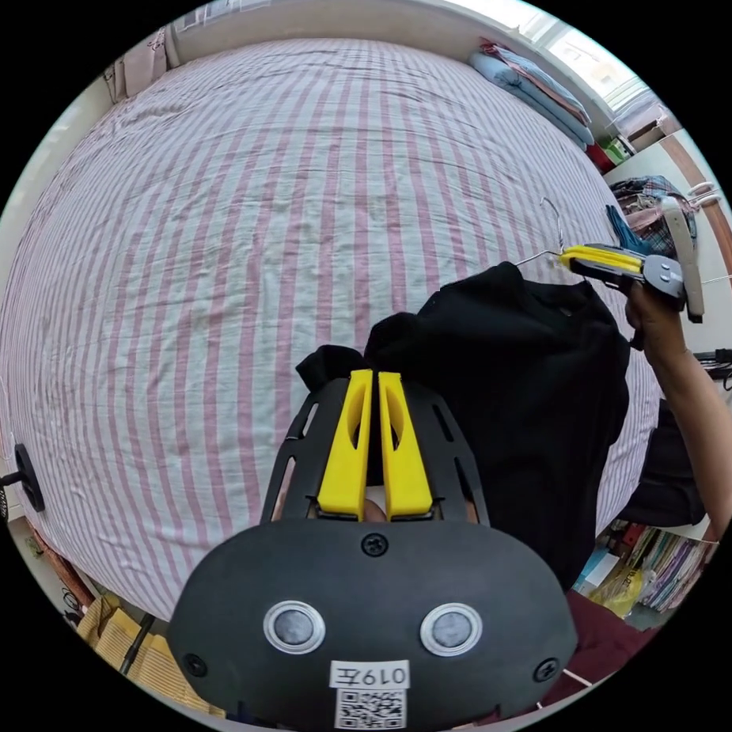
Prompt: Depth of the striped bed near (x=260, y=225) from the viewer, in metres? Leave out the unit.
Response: 0.222

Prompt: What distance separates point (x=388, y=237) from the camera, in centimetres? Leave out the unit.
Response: 24.6

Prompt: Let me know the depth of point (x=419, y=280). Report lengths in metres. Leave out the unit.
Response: 0.243

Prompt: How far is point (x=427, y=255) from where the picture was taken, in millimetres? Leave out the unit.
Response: 248

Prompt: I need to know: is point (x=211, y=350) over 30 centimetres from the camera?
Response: No

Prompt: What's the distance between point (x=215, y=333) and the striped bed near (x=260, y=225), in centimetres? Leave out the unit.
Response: 13.9

